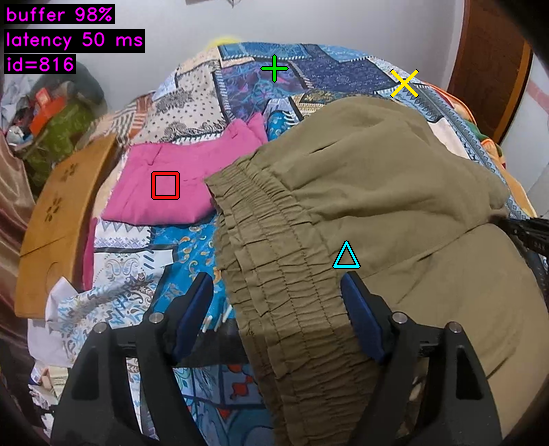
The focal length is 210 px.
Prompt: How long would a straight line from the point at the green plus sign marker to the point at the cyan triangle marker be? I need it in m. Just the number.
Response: 0.490

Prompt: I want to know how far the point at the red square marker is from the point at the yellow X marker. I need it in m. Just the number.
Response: 0.524

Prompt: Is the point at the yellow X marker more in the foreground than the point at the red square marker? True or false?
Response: false

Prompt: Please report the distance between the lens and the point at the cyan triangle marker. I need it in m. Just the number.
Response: 0.115

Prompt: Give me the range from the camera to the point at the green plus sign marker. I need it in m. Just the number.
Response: 0.413

